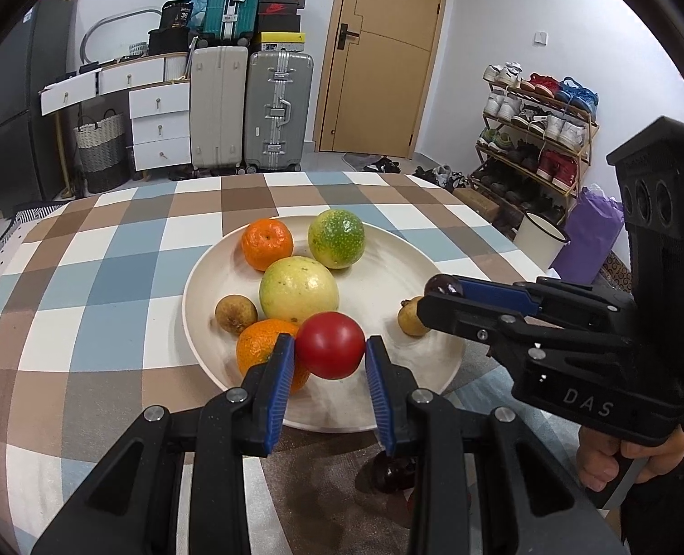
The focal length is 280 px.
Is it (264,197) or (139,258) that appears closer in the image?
(139,258)

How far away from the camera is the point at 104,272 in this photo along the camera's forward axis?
0.232 metres

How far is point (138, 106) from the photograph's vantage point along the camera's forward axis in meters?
1.133

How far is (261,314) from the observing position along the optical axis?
8.97 inches

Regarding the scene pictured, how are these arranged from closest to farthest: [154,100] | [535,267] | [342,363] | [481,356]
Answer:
[342,363] < [481,356] < [535,267] < [154,100]

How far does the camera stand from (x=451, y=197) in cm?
56.1

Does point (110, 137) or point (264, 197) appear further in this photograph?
point (110, 137)

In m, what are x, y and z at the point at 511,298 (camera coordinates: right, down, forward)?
(0.103, 0.013, 0.148)

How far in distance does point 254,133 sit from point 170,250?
1.567 meters

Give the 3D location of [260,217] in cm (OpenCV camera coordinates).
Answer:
(-11.0, -8.2, 36.2)

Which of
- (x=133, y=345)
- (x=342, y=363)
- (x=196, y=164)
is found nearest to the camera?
(x=342, y=363)

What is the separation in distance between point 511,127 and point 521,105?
0.669ft

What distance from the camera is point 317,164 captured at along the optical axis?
2112 millimetres

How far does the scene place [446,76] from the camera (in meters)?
2.030

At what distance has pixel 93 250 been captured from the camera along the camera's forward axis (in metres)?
0.251

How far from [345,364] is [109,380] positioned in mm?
192

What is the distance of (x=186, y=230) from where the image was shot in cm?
31.4

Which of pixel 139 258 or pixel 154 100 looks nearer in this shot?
pixel 139 258

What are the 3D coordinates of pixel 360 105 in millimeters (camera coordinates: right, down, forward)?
(181, -1536, 2148)

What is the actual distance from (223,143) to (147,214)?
149.9cm

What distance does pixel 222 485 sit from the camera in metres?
0.044

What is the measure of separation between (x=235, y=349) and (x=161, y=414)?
14.3 cm

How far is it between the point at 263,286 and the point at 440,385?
0.148 metres
